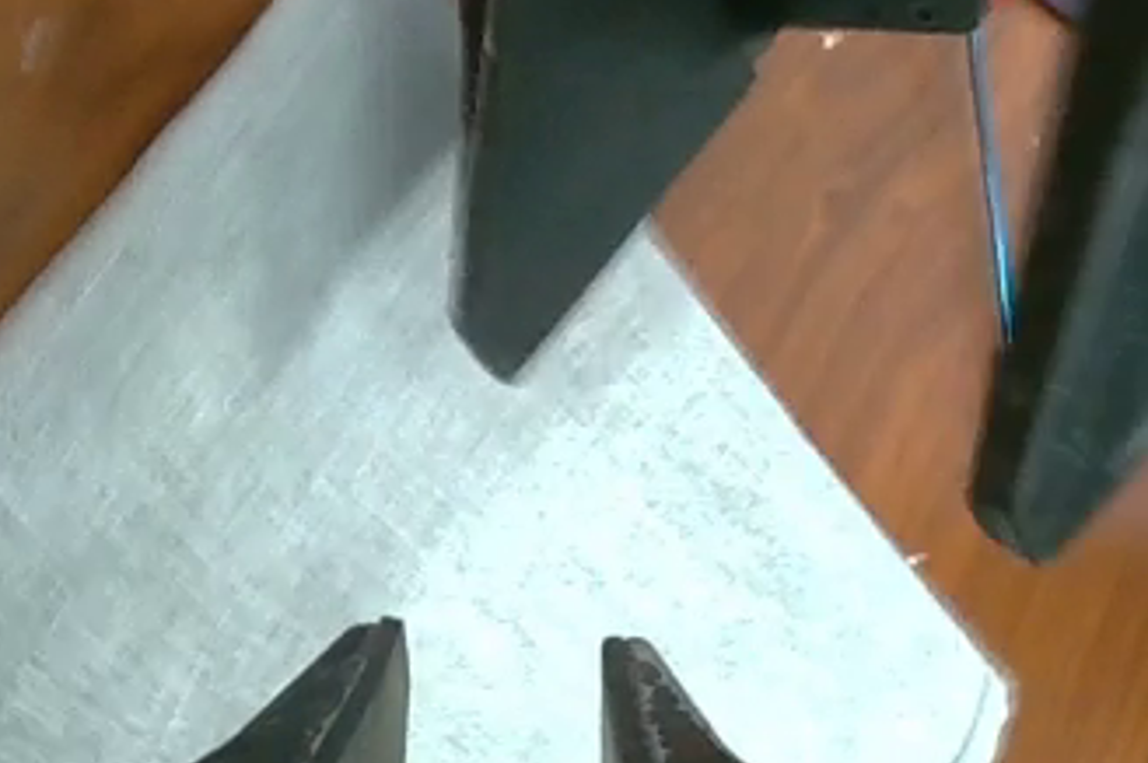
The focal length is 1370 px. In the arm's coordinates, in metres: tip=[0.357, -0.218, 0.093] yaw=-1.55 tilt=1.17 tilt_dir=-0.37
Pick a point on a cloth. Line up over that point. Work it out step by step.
Cloth: at (229, 446)
Where the gripper would land: (158, 668)
Offset right in the picture ≈ 0.010 m
Offset up in the picture ≈ 0.036 m
Picture right, in the arm's axes = (cos(yaw), sin(yaw)) = (cos(-1.55), sin(-1.55)) = (0.021, -1.000)
Picture up, in the arm's axes = (-sin(yaw), cos(yaw)) = (1.000, 0.021)
Move = offset right × picture right + offset up × picture up = 0.010 × (0.021, -1.000) + 0.036 × (1.000, 0.021) = (0.036, -0.009) m
Goal = tip + move = (0.357, -0.218) + (0.036, -0.009) = (0.393, -0.227) m
Distance to move = √(0.036² + (-0.009)²) = 0.037 m
Lined up before the move (within 0.02 m)? 0.037 ≥ 0.02, so no
